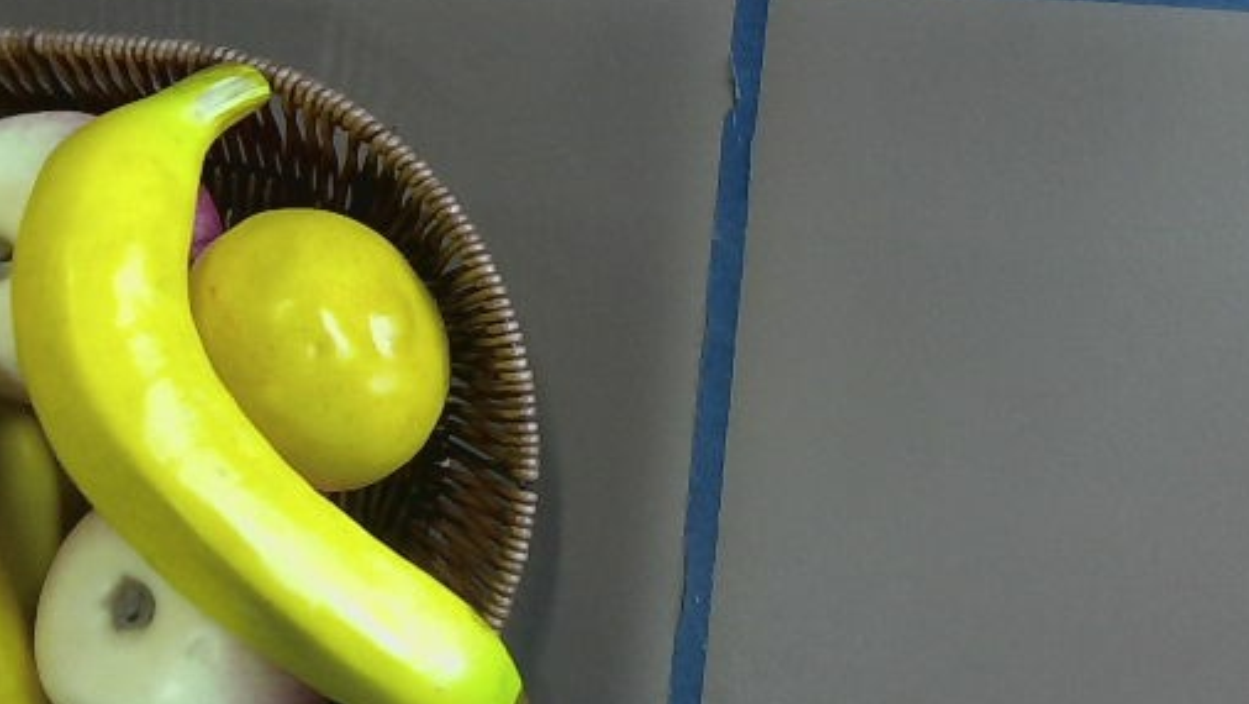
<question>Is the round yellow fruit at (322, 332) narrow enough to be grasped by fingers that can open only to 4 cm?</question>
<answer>No.</answer>
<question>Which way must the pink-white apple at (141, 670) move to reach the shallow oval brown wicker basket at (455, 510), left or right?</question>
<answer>Right.</answer>
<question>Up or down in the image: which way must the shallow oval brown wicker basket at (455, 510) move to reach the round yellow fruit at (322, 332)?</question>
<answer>Up.</answer>
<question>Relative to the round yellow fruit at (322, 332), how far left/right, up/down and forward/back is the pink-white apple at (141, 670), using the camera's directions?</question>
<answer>Left 4.5 cm / down 8.4 cm / forward 0.2 cm.</answer>
